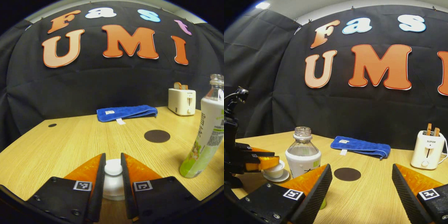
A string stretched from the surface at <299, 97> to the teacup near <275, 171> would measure 70.7 cm.
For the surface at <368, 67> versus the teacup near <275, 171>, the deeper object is the surface at <368, 67>.
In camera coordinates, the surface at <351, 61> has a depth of 64.7 cm.
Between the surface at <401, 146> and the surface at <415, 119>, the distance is 19.5 cm.
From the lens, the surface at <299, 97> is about 88.0 cm away.
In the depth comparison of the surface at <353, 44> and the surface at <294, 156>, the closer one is the surface at <294, 156>.
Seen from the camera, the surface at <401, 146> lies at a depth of 54.0 cm.
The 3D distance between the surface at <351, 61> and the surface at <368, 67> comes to 12.5 cm.
